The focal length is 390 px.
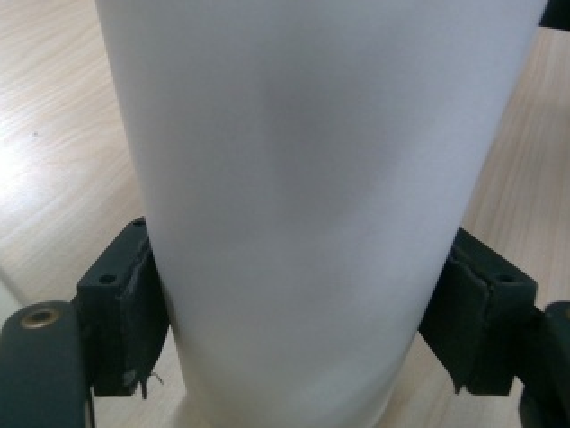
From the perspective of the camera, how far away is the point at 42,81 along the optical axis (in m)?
0.24

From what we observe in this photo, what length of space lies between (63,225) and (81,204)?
0.046ft

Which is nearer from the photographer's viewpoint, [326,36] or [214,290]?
[326,36]

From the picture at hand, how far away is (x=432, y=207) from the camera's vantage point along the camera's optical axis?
0.06 metres

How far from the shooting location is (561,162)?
21.8cm

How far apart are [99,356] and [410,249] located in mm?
57

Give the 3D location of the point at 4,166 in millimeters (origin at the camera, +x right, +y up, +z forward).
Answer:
(-145, 25, 188)

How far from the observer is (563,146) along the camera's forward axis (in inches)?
8.97

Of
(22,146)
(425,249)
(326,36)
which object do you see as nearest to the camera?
(326,36)

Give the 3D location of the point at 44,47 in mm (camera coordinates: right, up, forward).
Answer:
(-181, 125, 276)

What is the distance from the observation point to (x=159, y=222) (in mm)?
61

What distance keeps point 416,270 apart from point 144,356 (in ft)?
0.17

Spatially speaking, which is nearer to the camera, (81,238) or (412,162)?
(412,162)

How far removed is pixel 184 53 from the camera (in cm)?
4.2

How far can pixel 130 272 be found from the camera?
7.2 cm

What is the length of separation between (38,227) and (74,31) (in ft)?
0.69

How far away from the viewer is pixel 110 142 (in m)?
0.21

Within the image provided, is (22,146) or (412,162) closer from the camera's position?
(412,162)

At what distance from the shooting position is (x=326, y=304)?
0.06 metres

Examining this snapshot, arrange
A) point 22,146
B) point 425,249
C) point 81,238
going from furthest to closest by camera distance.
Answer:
point 22,146
point 81,238
point 425,249

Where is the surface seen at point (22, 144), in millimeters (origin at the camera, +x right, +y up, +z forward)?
(-144, 38, 201)

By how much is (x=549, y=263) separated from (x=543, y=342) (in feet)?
0.41
